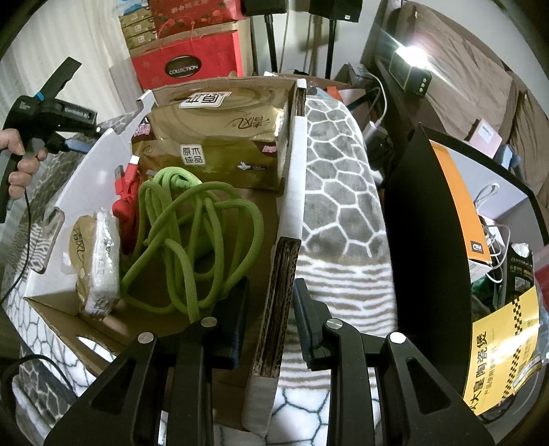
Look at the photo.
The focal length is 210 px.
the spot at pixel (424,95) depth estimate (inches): 12.3
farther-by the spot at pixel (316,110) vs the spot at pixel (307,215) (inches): 3.0
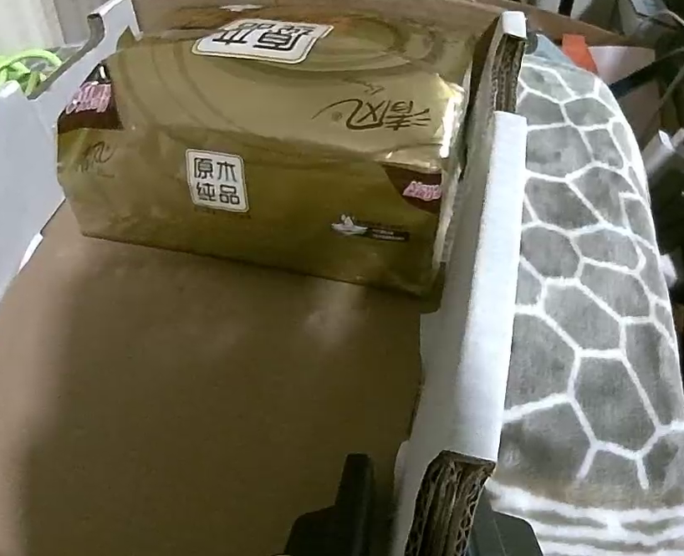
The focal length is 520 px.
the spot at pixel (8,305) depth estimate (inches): 6.6
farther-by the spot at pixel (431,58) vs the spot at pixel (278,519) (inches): 1.0
